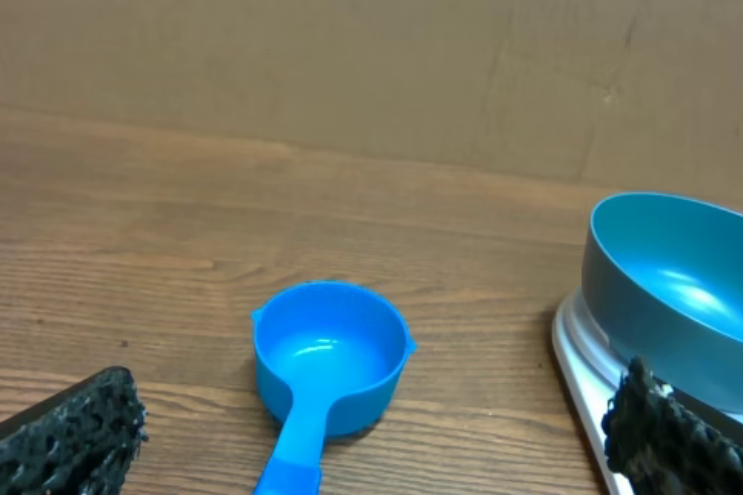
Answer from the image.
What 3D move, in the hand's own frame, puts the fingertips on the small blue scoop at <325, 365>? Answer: left by 37 mm, down by 144 mm, forward by 166 mm
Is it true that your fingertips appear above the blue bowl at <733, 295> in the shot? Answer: no
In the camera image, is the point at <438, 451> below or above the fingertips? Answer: below
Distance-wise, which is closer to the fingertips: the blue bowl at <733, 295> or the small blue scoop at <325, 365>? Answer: the small blue scoop
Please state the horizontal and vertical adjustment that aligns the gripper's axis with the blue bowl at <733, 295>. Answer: right by 253 mm, down by 137 mm
